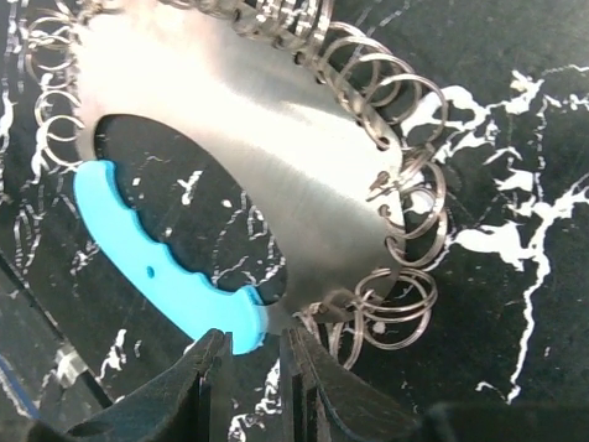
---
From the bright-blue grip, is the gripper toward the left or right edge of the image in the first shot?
right

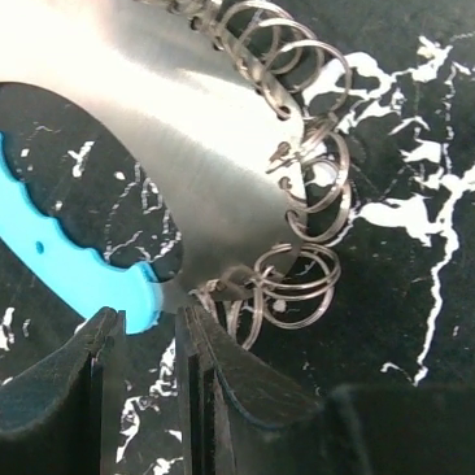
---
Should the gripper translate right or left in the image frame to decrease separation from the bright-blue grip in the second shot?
left

